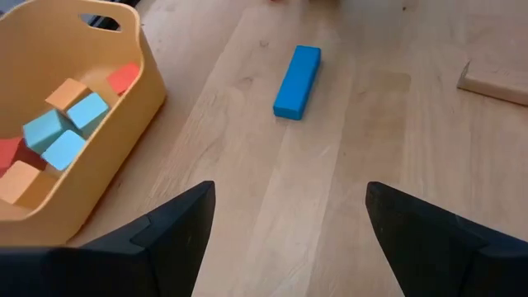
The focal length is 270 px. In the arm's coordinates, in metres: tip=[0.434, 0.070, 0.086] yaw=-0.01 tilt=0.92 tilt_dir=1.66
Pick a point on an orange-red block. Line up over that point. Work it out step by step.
Orange-red block: pixel (15, 152)
Going straight down, the gripper lands at: (297, 247)
Gap right in the picture ≈ -0.228 m
Gap up in the picture ≈ 0.074 m
Picture right, in the arm's axes = (cos(yaw), sin(yaw)) = (cos(-0.01), sin(-0.01)) = (1.000, -0.010)
Picture up, in the arm's axes = (-sin(yaw), cos(yaw)) = (0.010, 1.000)
Move = gap right × picture right + gap up × picture up = -0.228 × (1.000, -0.010) + 0.074 × (0.010, 1.000) = (-0.227, 0.076) m
New position = tip + move = (0.434, 0.070) + (-0.227, 0.076) = (0.207, 0.146) m
Length of the move = √((-0.227)² + 0.076²) = 0.239 m
Lined up already (within 0.02 m)? 0.239 ≥ 0.02, so no
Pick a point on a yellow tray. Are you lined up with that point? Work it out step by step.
Yellow tray: pixel (55, 49)
Going straight down, the gripper lands at: (297, 247)
Gap right in the picture ≈ -0.230 m
Gap up in the picture ≈ 0.186 m
Picture right, in the arm's axes = (cos(yaw), sin(yaw)) = (cos(-0.01), sin(-0.01)) = (1.000, -0.010)
Picture up, in the arm's axes = (-sin(yaw), cos(yaw)) = (0.010, 1.000)
Move = gap right × picture right + gap up × picture up = -0.230 × (1.000, -0.010) + 0.186 × (0.010, 1.000) = (-0.228, 0.188) m
New position = tip + move = (0.434, 0.070) + (-0.228, 0.188) = (0.206, 0.258) m
Length of the move = √((-0.228)² + 0.188²) = 0.296 m
Lined up (within 0.02 m)? 0.296 ≥ 0.02, so no
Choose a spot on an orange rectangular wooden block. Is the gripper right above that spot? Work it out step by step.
Orange rectangular wooden block: pixel (26, 182)
Going straight down, the gripper lands at: (297, 247)
Gap right in the picture ≈ -0.202 m
Gap up in the picture ≈ 0.045 m
Picture right, in the arm's axes = (cos(yaw), sin(yaw)) = (cos(-0.01), sin(-0.01)) = (1.000, -0.010)
Picture up, in the arm's axes = (-sin(yaw), cos(yaw)) = (0.010, 1.000)
Move = gap right × picture right + gap up × picture up = -0.202 × (1.000, -0.010) + 0.045 × (0.010, 1.000) = (-0.202, 0.047) m
New position = tip + move = (0.434, 0.070) + (-0.202, 0.047) = (0.232, 0.117) m
Length of the move = √((-0.202)² + 0.047²) = 0.207 m
Lined up (within 0.02 m)? 0.207 ≥ 0.02, so no
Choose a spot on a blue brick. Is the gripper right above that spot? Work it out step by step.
Blue brick: pixel (294, 91)
Going straight down, the gripper lands at: (297, 247)
Gap right in the picture ≈ 0.006 m
Gap up in the picture ≈ 0.124 m
Picture right, in the arm's axes = (cos(yaw), sin(yaw)) = (cos(-0.01), sin(-0.01)) = (1.000, -0.010)
Picture up, in the arm's axes = (-sin(yaw), cos(yaw)) = (0.010, 1.000)
Move = gap right × picture right + gap up × picture up = 0.006 × (1.000, -0.010) + 0.124 × (0.010, 1.000) = (0.007, 0.124) m
New position = tip + move = (0.434, 0.070) + (0.007, 0.124) = (0.441, 0.194) m
Length of the move = √(0.007² + 0.124²) = 0.124 m
Lined up (within 0.02 m)? 0.124 ≥ 0.02, so no
